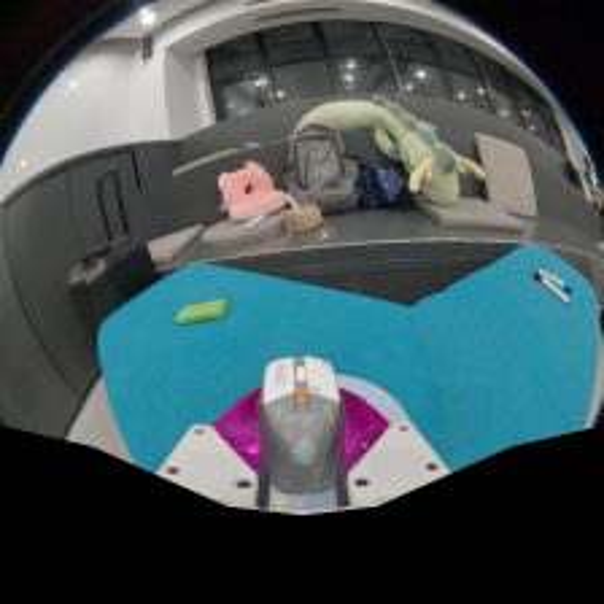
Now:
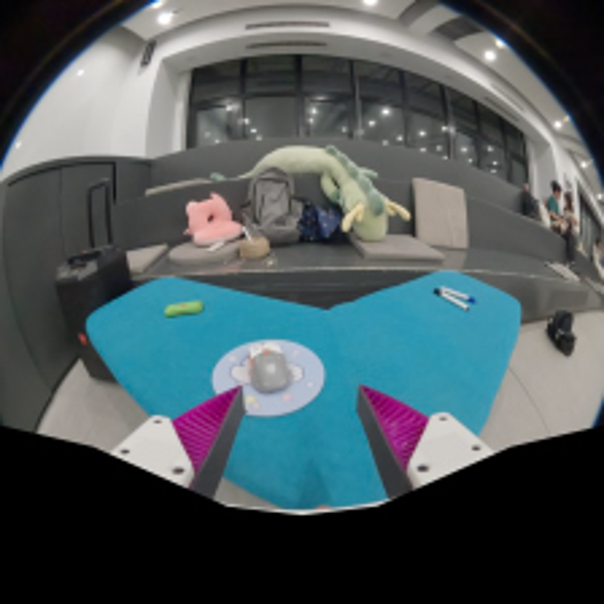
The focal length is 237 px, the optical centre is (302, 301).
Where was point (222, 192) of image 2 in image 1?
[258, 159]
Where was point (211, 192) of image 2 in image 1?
[246, 161]
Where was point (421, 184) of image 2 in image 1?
[485, 140]
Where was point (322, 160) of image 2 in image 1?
[371, 112]
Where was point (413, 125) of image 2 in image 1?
[454, 84]
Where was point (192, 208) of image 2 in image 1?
[225, 181]
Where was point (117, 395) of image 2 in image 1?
hidden
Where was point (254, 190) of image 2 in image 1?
[296, 151]
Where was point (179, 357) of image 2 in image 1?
[184, 397]
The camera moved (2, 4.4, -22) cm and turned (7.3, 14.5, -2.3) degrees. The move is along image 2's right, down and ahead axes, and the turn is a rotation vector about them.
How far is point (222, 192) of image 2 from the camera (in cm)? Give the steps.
Same point in image 1: (258, 159)
Lens distortion: too large to triangulate
Depth by eye ~ 129.7 cm
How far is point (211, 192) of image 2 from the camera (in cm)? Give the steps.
Same point in image 1: (246, 161)
Lens distortion: too large to triangulate
Depth by eye ~ 128.8 cm
